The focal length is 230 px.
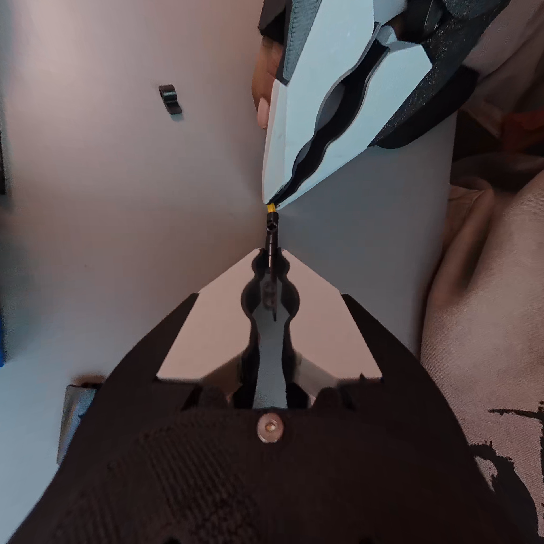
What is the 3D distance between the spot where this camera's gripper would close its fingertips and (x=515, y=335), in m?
0.18

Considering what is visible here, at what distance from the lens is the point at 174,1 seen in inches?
5.68

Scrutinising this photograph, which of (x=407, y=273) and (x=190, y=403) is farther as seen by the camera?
(x=407, y=273)

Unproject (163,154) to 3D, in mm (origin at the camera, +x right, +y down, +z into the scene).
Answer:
(-65, -71, 138)

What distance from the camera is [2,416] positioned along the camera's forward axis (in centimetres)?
10.5

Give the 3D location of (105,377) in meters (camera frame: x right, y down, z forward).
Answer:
(-0.088, 0.056, 0.121)

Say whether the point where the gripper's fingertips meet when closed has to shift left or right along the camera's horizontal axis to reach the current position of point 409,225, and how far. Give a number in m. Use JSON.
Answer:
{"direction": "right", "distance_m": 0.129}

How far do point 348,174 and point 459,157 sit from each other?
0.28 metres

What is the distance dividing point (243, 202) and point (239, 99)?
0.07 metres

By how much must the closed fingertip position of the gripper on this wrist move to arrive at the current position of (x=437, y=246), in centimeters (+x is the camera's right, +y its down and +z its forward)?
(16.5, -1.1, 7.4)

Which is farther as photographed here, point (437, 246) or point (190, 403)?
point (437, 246)

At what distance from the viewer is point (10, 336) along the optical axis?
0.11m

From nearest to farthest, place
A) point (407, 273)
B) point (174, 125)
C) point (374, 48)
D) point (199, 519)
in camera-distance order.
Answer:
1. point (199, 519)
2. point (374, 48)
3. point (174, 125)
4. point (407, 273)

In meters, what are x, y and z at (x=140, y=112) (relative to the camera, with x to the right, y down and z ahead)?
(-0.077, -0.094, 0.134)

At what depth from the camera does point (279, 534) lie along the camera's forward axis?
0.122 feet

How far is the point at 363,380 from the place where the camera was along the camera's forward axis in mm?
64

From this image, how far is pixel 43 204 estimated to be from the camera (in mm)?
115

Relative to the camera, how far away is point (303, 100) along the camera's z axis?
10.4 centimetres

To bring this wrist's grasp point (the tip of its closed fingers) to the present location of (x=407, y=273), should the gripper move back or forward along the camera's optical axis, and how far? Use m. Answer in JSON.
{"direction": "forward", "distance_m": 0.057}

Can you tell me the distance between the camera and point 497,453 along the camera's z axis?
0.16 metres

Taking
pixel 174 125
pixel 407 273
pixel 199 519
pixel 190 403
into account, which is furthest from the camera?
pixel 407 273

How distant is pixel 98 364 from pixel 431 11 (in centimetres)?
22.1

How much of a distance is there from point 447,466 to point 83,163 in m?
0.18

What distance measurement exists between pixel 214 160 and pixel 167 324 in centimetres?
11.4

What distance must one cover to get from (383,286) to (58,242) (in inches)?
8.79

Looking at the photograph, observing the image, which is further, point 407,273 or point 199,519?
point 407,273

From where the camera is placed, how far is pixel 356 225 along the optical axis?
19.1 centimetres
